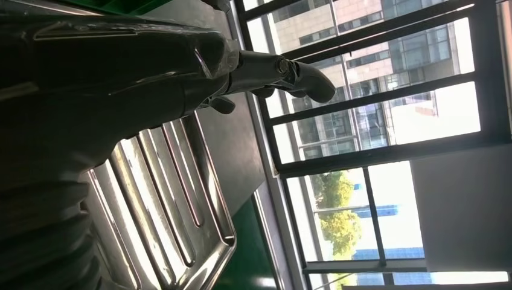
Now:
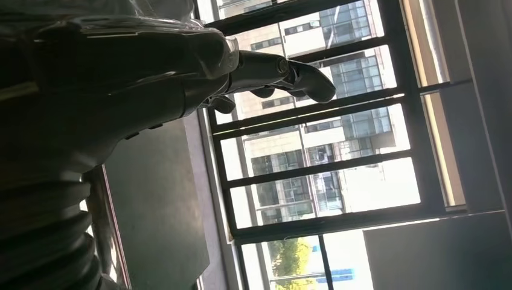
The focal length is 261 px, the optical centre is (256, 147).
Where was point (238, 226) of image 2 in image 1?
[282, 162]
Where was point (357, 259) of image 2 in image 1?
[402, 190]
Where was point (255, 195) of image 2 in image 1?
[297, 133]
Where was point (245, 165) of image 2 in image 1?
[285, 102]
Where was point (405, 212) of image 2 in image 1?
[462, 141]
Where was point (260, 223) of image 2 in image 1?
[303, 158]
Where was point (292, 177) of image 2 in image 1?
[333, 112]
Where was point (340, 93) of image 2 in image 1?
[389, 17]
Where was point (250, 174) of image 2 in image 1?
[291, 110]
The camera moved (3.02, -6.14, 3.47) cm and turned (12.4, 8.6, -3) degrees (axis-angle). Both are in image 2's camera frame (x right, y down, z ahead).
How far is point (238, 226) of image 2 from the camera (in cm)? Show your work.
Match in image 1: (282, 162)
Lens distortion: small
Without the rotation = (282, 162) rotated by (-12.4, -8.6, 3) degrees = (240, 221)
Parallax in y = 221 - 226 = -5 px, too small to triangulate
Depth ~ 324.9 cm
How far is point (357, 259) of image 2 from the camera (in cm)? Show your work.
Match in image 1: (402, 190)
Lens distortion: small
Without the rotation = (402, 190) rotated by (-12.4, -8.6, 3) degrees = (357, 253)
Parallax in y = 253 - 259 = -6 px, too small to triangulate
Depth ~ 289.3 cm
